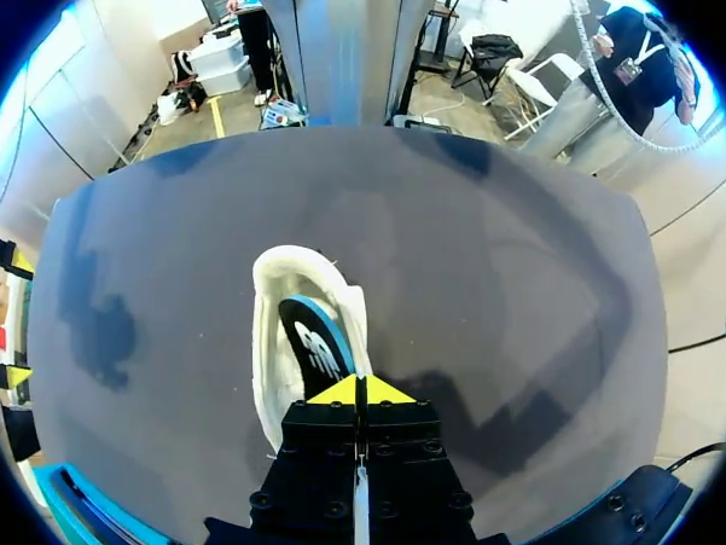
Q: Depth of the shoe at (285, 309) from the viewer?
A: Approx. 15.2 centimeters
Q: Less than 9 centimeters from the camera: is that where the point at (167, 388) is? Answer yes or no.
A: No
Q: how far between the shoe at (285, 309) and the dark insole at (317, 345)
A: Approx. 2.9 centimeters
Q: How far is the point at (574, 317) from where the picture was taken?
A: Approx. 25.5 centimeters
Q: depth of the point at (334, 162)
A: Approx. 30.9 centimeters
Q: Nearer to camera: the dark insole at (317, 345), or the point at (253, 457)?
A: The dark insole at (317, 345)
